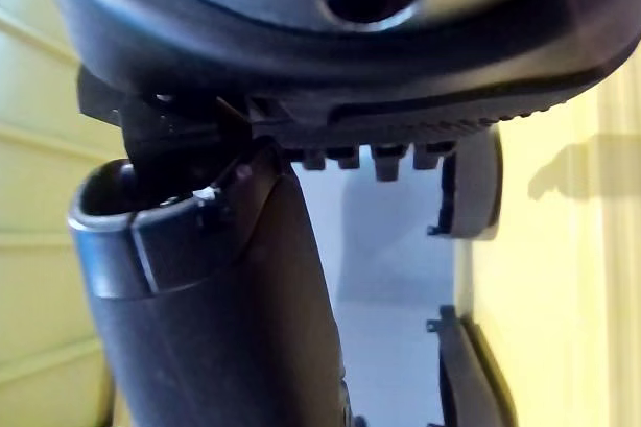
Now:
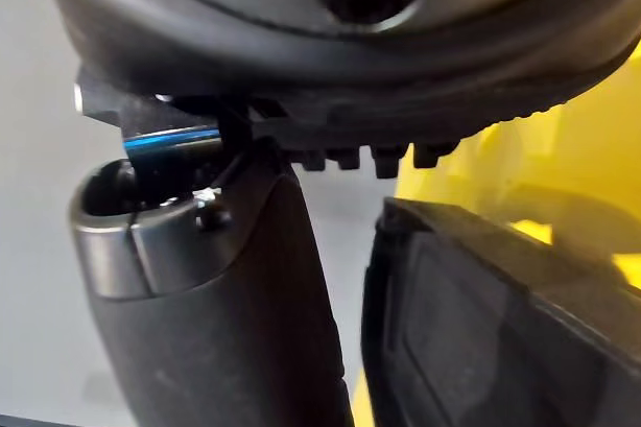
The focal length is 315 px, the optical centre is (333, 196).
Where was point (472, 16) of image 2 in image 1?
on the gripper
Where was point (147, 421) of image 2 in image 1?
on the gripper
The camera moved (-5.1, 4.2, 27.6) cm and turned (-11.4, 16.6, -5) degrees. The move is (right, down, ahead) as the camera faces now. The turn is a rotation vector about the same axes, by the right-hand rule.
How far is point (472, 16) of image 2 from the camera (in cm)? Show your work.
Same point in image 1: it moves with the camera, so can't triangulate
Estimated depth: about 4.8 cm
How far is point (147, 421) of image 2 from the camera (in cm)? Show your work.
Same point in image 1: it moves with the camera, so can't triangulate
Estimated depth: about 6.1 cm
